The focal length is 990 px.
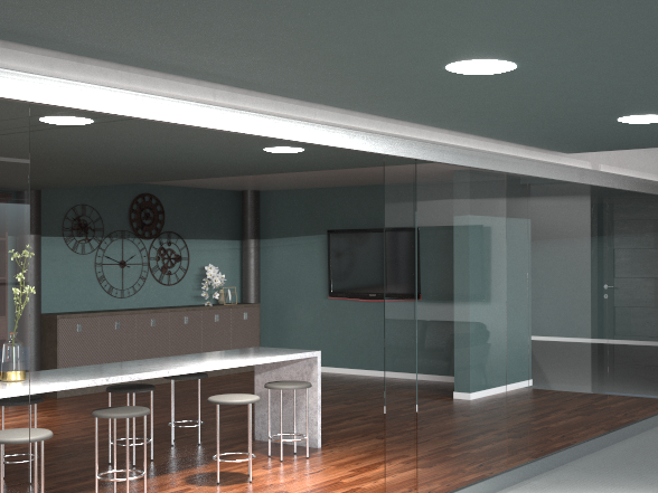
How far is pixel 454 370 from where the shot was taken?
5.40 metres

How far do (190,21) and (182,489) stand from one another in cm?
377

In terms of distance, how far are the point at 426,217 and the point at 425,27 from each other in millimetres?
2390

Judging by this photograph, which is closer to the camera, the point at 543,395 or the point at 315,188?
the point at 543,395

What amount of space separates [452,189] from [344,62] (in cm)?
214

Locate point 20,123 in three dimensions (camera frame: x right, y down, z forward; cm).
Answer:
(-100, -40, 329)

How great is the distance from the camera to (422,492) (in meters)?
5.13

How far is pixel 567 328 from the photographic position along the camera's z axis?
6559 mm

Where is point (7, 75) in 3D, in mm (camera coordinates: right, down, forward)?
(-1017, -543, 3218)

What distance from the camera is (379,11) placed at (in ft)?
8.81

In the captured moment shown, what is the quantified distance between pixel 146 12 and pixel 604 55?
1490 mm

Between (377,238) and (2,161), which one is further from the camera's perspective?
(377,238)

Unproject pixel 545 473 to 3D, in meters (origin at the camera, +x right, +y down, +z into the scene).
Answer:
(1.37, 1.44, 6.20)

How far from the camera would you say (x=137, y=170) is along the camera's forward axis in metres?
7.55

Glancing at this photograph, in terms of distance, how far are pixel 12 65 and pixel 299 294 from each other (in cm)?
915

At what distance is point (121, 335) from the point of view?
34.7ft

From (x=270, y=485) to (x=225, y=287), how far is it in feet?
20.1

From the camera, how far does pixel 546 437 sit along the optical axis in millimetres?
6290

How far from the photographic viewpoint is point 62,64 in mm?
3294

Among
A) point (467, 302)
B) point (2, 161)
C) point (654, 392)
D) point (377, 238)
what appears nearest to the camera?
point (2, 161)

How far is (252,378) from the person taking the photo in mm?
11407

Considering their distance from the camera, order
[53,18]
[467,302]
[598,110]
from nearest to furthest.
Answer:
[53,18], [598,110], [467,302]

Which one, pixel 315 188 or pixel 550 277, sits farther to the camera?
pixel 315 188
